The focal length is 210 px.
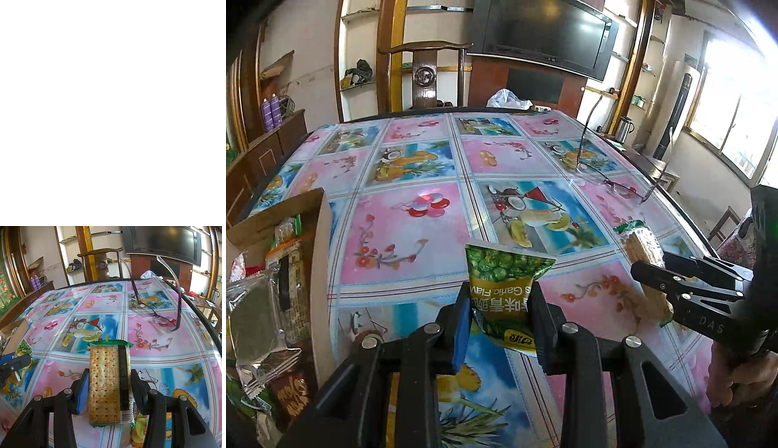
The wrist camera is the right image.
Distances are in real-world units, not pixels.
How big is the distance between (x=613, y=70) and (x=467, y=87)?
1.50 meters

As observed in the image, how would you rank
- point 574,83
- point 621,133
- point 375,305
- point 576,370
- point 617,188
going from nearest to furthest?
point 576,370, point 375,305, point 617,188, point 574,83, point 621,133

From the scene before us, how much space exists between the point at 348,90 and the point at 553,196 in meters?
1.45

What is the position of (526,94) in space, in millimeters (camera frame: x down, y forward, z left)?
(-1108, 1431, -205)

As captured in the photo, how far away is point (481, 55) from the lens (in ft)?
3.35

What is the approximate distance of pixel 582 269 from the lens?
0.19m

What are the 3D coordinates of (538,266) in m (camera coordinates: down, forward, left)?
(0.019, 0.114, -0.021)

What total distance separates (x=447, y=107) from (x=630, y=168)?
485 mm

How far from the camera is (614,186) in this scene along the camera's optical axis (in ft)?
1.02

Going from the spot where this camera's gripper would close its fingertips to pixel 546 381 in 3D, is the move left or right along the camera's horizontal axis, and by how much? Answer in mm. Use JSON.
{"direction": "right", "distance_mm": 32}

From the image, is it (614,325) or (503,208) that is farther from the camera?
(503,208)

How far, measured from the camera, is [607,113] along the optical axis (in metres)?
1.83

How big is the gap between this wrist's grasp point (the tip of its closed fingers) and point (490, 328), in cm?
3.3

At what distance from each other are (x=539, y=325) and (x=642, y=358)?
47 mm

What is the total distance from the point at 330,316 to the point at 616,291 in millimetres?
256

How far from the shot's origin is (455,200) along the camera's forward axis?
0.764 feet

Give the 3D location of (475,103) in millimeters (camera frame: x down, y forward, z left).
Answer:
(-957, 1364, 190)

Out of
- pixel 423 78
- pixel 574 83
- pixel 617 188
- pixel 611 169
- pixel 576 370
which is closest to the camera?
pixel 576 370

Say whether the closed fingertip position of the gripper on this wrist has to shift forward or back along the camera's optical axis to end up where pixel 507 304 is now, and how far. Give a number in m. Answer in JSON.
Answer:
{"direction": "back", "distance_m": 0.027}

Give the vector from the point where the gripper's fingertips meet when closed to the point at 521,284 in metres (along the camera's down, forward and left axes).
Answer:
(-0.008, -0.023, -0.010)

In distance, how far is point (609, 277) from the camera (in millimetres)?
188

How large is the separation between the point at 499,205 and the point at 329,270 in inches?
7.57

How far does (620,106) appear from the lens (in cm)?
172.6

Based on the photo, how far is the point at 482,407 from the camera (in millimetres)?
101

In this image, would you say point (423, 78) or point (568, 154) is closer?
point (568, 154)

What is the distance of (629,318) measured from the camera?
0.16 m

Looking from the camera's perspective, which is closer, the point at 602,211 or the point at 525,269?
the point at 525,269
